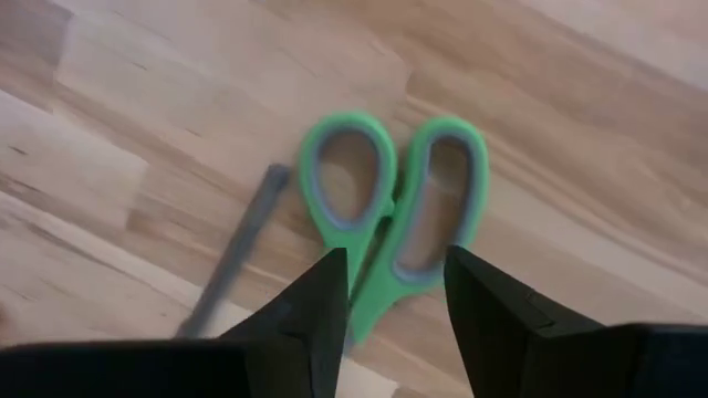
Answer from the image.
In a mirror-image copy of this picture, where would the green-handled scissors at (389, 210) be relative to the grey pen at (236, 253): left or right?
left
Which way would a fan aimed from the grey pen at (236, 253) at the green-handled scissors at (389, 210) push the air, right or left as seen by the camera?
right
